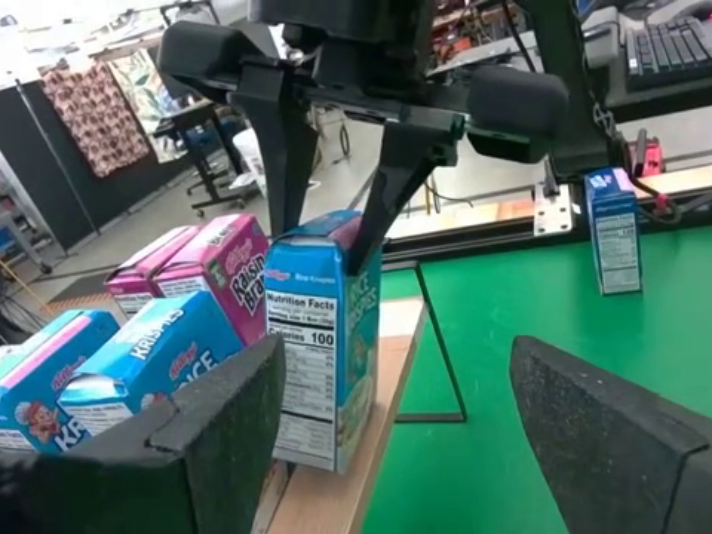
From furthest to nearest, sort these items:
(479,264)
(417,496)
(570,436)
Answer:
(479,264), (417,496), (570,436)

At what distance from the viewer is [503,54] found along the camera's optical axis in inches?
43.49

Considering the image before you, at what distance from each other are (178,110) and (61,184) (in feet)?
5.276

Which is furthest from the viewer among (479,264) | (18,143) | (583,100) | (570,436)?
(18,143)

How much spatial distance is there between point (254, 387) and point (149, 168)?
584.5cm

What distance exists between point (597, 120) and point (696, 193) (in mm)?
204

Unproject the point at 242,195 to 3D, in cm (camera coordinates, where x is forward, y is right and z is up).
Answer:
(433.4, -102.2, 64.6)

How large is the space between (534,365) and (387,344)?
27.0 cm

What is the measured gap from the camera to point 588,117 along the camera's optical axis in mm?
545

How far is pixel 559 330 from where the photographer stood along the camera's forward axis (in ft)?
1.715

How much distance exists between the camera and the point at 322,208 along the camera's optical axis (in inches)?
140.67

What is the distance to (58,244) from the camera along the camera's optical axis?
469.7 centimetres

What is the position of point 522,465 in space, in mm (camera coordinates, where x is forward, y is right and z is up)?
(401, 141, -167)

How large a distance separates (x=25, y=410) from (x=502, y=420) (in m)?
0.376

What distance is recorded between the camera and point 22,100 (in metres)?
4.486

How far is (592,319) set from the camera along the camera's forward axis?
519mm

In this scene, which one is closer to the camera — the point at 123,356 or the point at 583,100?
the point at 123,356

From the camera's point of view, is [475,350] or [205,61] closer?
[205,61]

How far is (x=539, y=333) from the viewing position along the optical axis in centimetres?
53.1

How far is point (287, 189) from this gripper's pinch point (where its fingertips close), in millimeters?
143

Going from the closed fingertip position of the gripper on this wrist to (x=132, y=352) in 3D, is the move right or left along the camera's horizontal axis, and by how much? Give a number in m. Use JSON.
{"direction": "left", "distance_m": 0.106}

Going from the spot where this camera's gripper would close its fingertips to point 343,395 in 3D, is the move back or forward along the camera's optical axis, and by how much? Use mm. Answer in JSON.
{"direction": "forward", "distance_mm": 130}

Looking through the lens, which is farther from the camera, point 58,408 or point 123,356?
point 58,408

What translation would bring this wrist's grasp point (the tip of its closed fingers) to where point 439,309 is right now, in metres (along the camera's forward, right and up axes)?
(0.524, 0.100, -0.036)

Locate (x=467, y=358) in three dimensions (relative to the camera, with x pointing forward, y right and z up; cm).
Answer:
(53.4, 12.5, -10.2)

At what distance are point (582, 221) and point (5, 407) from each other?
65.7cm

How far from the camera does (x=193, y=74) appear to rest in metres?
0.221
